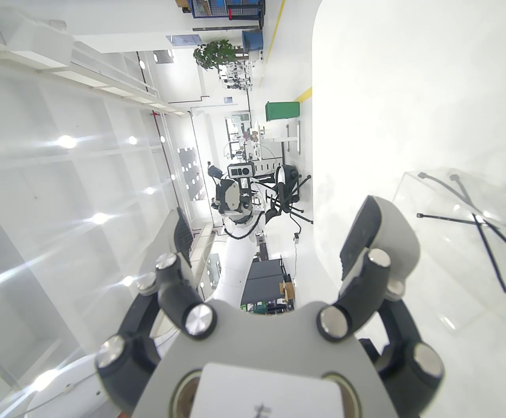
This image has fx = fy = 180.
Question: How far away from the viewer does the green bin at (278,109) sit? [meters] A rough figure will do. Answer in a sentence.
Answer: The green bin at (278,109) sits 2.40 m from the camera.

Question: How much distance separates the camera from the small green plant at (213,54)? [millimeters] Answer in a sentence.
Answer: From where the picture was taken, the small green plant at (213,54) is about 4413 mm away.

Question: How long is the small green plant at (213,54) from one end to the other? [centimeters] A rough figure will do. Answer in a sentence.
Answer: The longest measurement of the small green plant at (213,54) is around 104 cm.

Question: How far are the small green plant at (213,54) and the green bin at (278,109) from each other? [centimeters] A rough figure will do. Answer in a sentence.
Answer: The estimated distance from the green bin at (278,109) to the small green plant at (213,54) is 345 cm.

